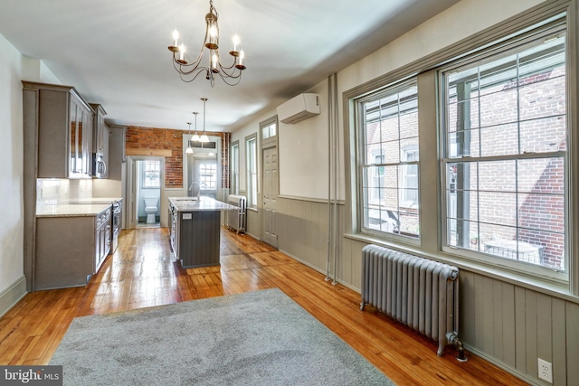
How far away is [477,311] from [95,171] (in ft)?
18.9

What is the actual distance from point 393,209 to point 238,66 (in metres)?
2.11

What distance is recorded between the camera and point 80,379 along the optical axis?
1921 millimetres

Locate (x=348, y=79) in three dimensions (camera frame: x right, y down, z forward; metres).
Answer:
(0.73, -1.40, 3.62)

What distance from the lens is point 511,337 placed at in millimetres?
2031

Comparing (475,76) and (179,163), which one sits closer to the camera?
(475,76)

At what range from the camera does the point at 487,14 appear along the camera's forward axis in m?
2.14

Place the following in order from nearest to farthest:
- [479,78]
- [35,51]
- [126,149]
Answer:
[479,78]
[35,51]
[126,149]

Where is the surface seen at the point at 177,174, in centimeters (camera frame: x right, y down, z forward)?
(-309, -53, 819)

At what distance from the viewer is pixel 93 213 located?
12.0ft

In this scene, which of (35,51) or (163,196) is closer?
(35,51)

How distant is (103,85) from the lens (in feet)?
14.4

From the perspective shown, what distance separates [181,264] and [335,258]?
7.74 ft

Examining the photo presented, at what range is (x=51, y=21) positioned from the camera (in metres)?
2.64

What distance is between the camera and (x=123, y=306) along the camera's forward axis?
3.07m

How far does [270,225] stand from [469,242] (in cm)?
407

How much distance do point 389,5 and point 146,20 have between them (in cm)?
208

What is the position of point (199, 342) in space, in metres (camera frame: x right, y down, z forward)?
(-0.73, 1.21, 2.40)

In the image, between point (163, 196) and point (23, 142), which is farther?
point (163, 196)

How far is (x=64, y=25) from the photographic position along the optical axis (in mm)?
2721

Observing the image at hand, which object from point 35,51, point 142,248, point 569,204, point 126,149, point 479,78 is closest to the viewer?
point 569,204

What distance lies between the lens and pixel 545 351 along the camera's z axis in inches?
72.9

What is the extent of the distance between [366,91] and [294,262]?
284 cm
